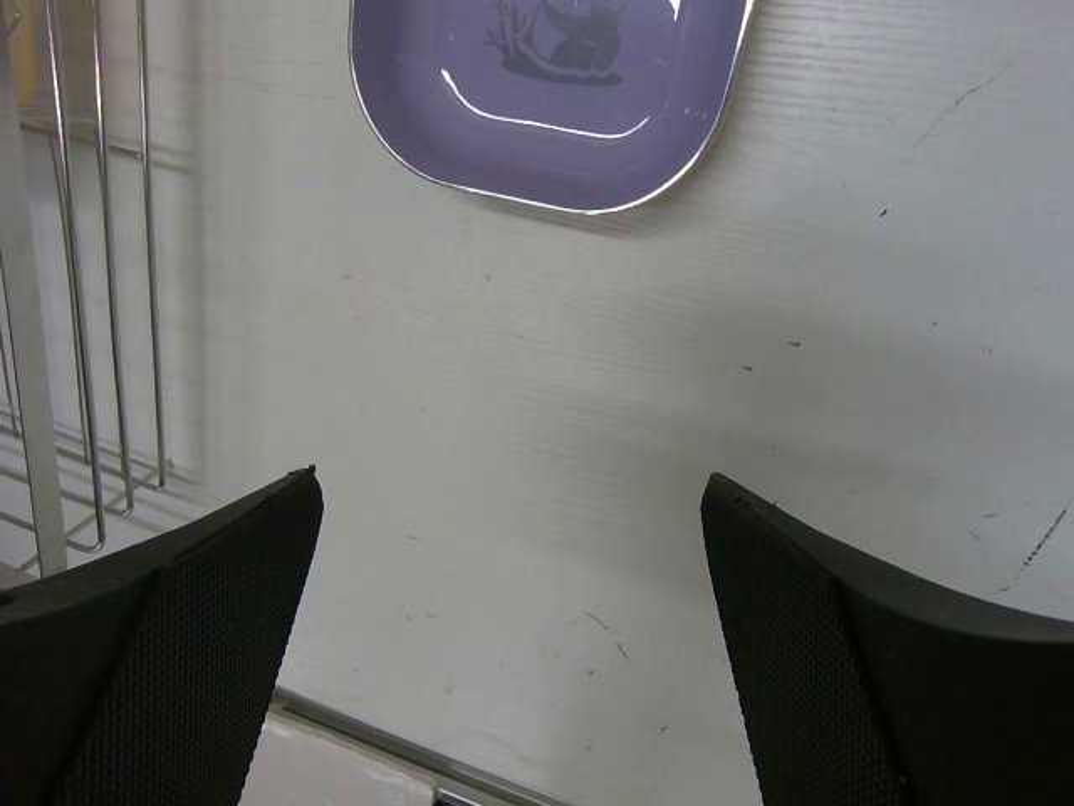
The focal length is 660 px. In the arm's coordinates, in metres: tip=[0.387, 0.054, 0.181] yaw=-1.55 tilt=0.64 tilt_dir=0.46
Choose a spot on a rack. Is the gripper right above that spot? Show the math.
Rack: pixel (72, 469)
Spot straight below the gripper: (637, 340)
Gap right in the picture ≈ -0.389 m
Gap up in the picture ≈ -0.119 m
Picture right, in the arm's axes = (cos(yaw), sin(yaw)) = (cos(-1.55), sin(-1.55)) = (0.021, -1.000)
Picture up, in the arm's axes = (-sin(yaw), cos(yaw)) = (1.000, 0.021)
Move = gap right · picture right + gap up · picture up = -0.389 · (0.021, -1.000) + (-0.119) · (1.000, 0.021) = (-0.127, 0.387) m
New position = tip + move = (0.387, 0.054) + (-0.127, 0.387) = (0.260, 0.441) m
Length of the move = √((-0.127)² + 0.387²) = 0.407 m
Lined up (within 0.02 m)? 0.407 ≥ 0.02, so no
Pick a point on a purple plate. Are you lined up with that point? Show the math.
Purple plate: pixel (564, 104)
Spot straight below the gripper: (637, 340)
Gap right in the picture ≈ -0.033 m
Gap up in the picture ≈ 0.099 m
Picture right, in the arm's axes = (cos(yaw), sin(yaw)) = (cos(-1.55), sin(-1.55)) = (0.021, -1.000)
Picture up, in the arm's axes = (-sin(yaw), cos(yaw)) = (1.000, 0.021)
Move = gap right · picture right + gap up · picture up = -0.033 · (0.021, -1.000) + 0.099 · (1.000, 0.021) = (0.098, 0.035) m
New position = tip + move = (0.387, 0.054) + (0.098, 0.035) = (0.485, 0.089) m
Length of the move = √(0.098² + 0.035²) = 0.104 m
Lined up (within 0.02 m)? 0.104 ≥ 0.02, so no
